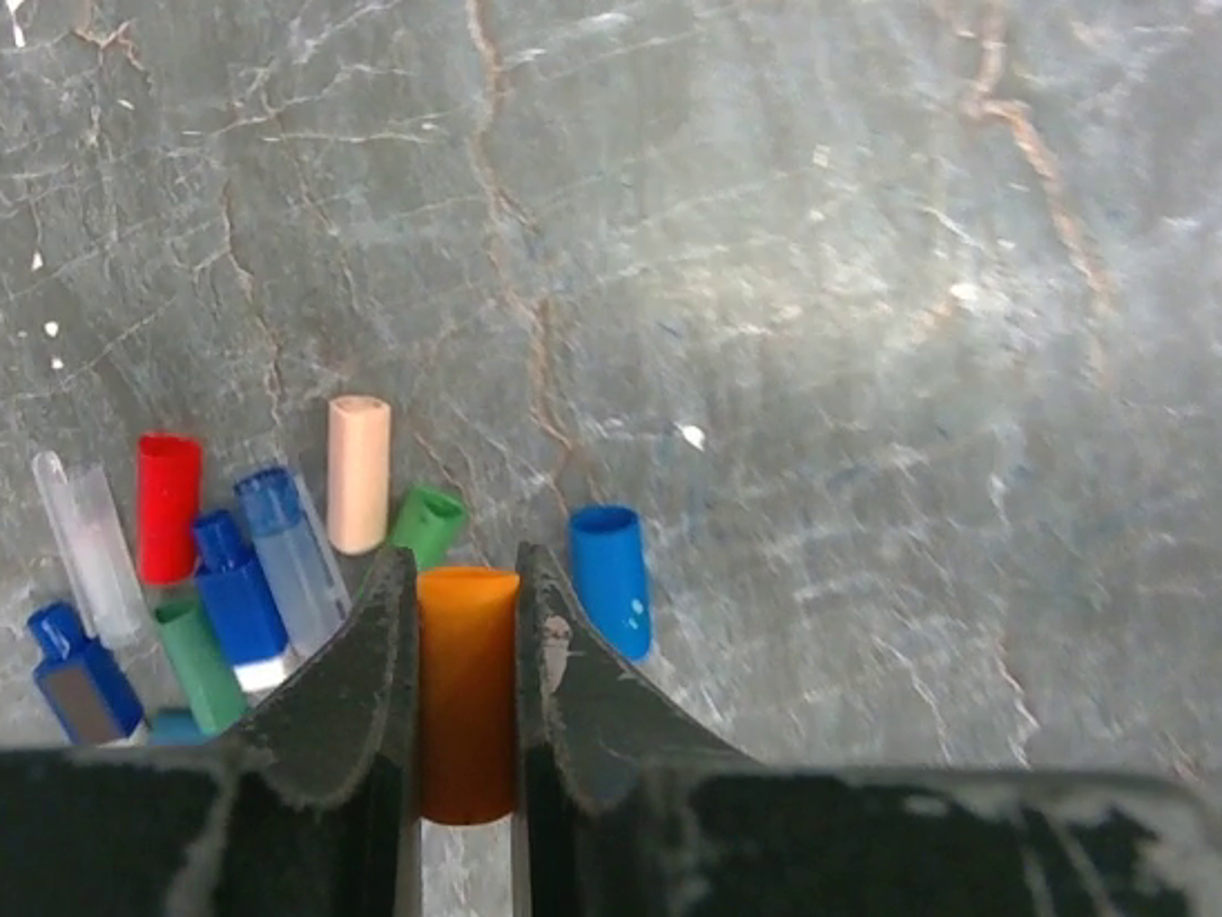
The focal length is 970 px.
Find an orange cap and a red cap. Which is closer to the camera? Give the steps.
Orange cap: at (467, 596), depth ≈ 12.0 cm
Red cap: at (166, 454), depth ≈ 19.6 cm
Depths: 12.0 < 19.6
Answer: orange cap
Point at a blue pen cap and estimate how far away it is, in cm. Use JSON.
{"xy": [605, 525], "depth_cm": 19.7}
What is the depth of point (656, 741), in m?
0.077
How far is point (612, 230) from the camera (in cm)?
18.4
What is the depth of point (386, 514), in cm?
20.3
